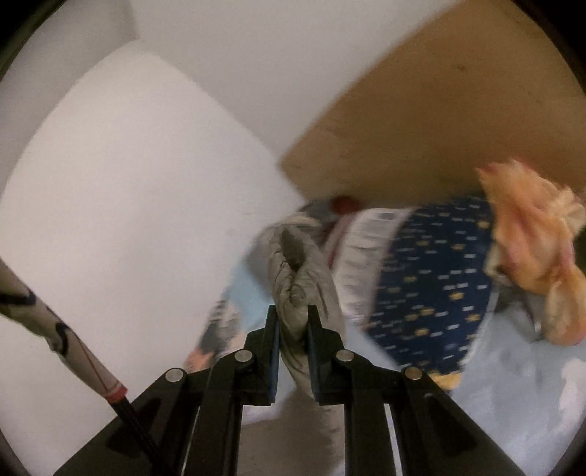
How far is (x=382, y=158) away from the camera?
525 millimetres

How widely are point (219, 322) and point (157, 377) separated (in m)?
0.802

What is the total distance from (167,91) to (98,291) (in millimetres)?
1121

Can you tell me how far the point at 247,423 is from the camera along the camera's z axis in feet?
1.581

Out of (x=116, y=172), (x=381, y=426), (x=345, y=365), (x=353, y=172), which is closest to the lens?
(x=381, y=426)

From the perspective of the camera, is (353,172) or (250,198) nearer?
(353,172)

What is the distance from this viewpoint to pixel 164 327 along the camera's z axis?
1006mm

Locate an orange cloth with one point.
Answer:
[527,252]

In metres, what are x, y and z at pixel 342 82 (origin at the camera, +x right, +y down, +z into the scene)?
(0.149, -0.470, 0.482)

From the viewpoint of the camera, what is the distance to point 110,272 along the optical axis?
893 millimetres

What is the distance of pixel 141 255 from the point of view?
3.052ft

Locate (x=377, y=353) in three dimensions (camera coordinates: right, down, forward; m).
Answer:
(0.167, 0.193, 0.373)

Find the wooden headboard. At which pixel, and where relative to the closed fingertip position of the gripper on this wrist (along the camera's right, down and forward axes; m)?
(440,121), offset (0.310, -0.306, 0.196)

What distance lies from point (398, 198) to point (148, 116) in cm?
117.2

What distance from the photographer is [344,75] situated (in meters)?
0.454

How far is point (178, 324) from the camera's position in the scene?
102.4 centimetres

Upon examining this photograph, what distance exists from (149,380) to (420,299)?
1.451 m

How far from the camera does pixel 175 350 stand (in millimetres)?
1034

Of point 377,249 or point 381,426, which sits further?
point 377,249

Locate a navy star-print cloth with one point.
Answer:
(432, 285)
